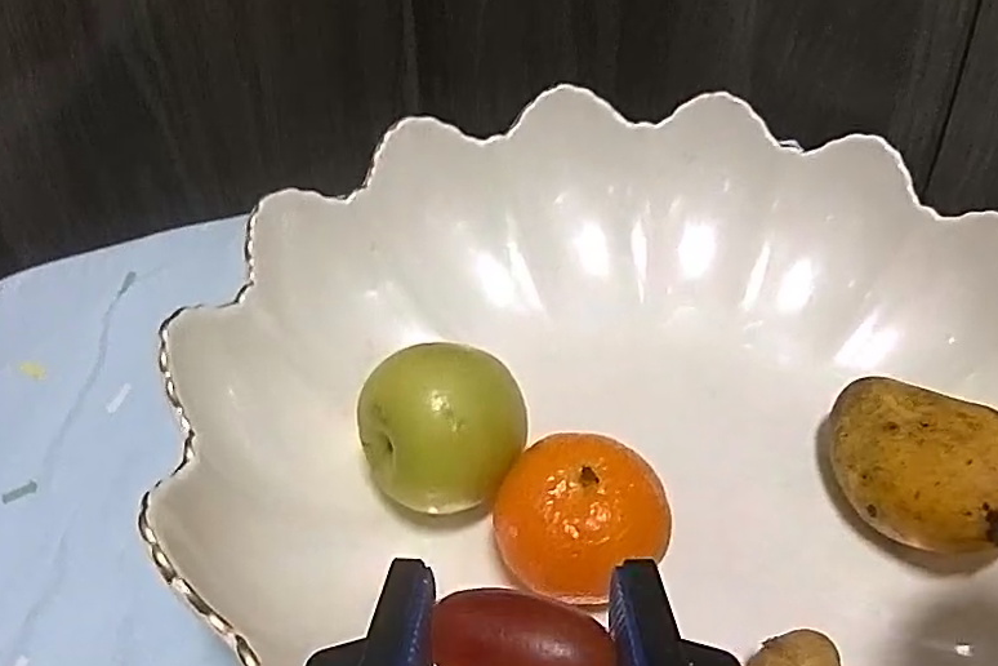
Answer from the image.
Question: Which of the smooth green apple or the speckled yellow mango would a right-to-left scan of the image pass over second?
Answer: the smooth green apple

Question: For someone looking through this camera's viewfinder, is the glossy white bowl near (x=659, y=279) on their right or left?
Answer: right

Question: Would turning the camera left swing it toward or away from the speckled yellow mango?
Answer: away from

